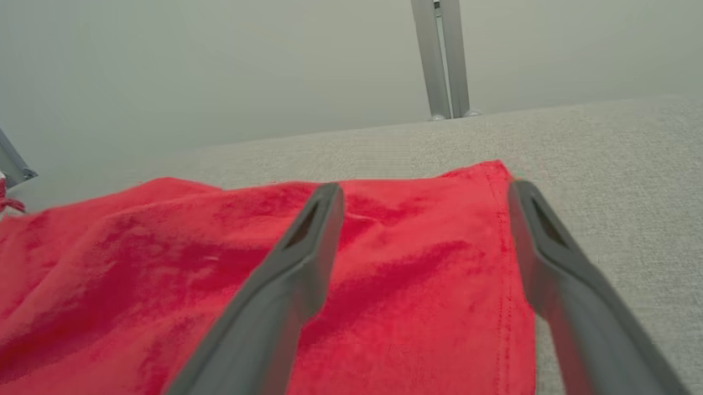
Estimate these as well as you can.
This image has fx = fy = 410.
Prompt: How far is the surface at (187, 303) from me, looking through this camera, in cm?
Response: approx. 23.7 cm

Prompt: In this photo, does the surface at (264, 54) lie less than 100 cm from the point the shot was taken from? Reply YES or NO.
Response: YES

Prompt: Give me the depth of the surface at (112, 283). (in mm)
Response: approx. 233 mm

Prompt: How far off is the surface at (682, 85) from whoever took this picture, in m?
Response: approx. 0.600 m

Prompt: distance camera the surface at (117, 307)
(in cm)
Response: approx. 23.6 cm

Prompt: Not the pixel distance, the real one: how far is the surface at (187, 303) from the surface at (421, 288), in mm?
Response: approx. 126 mm

